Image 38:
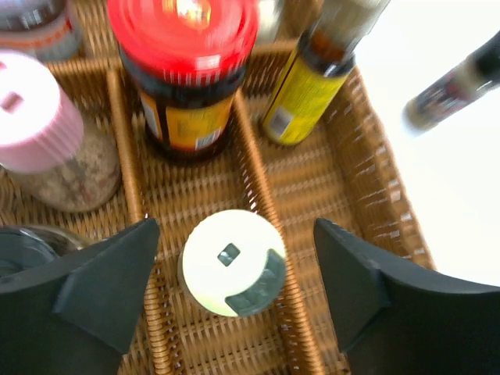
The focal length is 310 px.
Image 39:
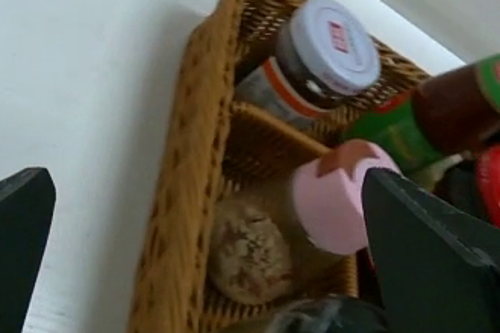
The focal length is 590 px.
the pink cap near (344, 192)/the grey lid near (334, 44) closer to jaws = the pink cap
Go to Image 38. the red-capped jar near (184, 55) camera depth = 128 millimetres
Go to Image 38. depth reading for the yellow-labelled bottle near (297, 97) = 204 millimetres
